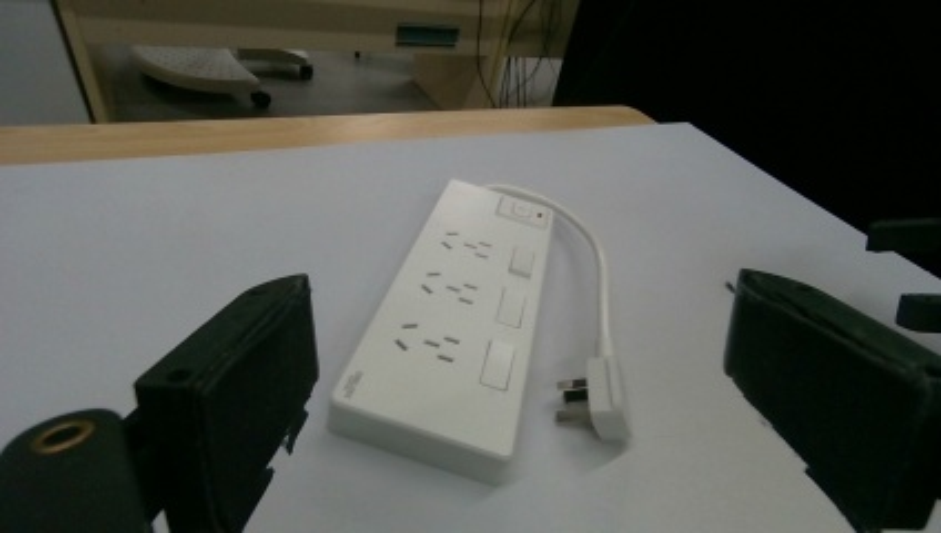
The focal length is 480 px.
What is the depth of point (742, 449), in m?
0.270
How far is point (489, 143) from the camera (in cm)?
48.9
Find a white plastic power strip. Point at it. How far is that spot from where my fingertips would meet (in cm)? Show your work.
Where the fingertips would meet: at (511, 298), depth ≈ 11.4 cm
White plastic power strip: at (427, 400), depth ≈ 22.3 cm
Ahead = object depth - fingertip depth = 22.3 - 11.4 = 10.9 cm
Right of the fingertips ≈ -3.0 cm
Down from the fingertips ≈ 5.5 cm
Total distance = √(ahead² + right² + down²) = √(10.9² + (-3.0)² + 5.5²) = 12.6 cm
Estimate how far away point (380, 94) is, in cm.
196.7
